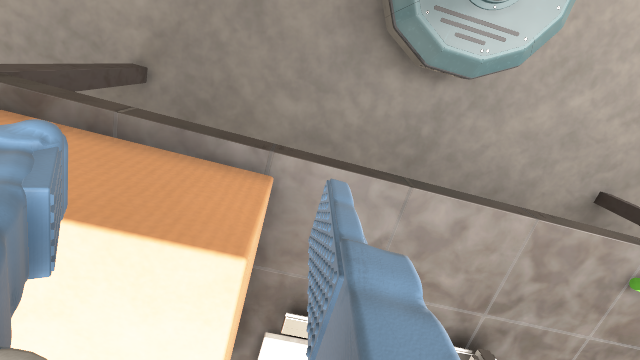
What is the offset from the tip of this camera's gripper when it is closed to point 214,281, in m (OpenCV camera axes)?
(-0.074, 0.060, 0.088)

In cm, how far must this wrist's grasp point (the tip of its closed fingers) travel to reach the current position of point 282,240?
29.5

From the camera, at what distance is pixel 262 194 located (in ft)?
1.104

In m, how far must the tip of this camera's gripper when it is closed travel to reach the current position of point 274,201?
0.270

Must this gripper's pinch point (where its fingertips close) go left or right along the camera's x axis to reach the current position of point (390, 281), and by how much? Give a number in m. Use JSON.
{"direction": "right", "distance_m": 0.019}

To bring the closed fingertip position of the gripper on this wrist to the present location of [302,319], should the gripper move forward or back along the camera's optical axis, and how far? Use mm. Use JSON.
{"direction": "forward", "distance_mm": 297}

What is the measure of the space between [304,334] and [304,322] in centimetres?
2.1

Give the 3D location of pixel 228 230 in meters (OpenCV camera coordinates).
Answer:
(-0.073, 0.040, 0.256)

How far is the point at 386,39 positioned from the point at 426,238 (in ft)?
2.626

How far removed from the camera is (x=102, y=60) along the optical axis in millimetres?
1029

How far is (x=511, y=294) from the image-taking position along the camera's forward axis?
0.468 metres

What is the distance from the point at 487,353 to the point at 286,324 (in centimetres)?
28.9

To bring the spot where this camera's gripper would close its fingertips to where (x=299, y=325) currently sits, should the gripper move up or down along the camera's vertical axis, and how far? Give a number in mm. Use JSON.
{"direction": "down", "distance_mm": 187}

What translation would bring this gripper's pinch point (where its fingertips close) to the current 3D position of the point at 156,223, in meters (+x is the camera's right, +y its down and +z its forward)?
(-0.119, 0.019, 0.094)

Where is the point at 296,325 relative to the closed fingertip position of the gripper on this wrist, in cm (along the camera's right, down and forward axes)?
(-3.0, 18.7, 29.8)

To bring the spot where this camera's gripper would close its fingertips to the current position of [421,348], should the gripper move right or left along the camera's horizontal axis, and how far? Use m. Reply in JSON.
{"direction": "right", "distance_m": 0.020}

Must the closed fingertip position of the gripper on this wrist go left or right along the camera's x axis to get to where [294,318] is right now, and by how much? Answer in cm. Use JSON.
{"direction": "left", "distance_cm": 3.3}

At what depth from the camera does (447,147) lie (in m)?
1.157

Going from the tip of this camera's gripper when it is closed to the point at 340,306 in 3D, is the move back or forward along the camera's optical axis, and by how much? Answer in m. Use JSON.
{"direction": "back", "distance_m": 0.070}

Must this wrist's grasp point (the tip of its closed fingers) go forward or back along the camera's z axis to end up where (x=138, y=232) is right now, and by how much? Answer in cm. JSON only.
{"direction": "forward", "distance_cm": 7.9}
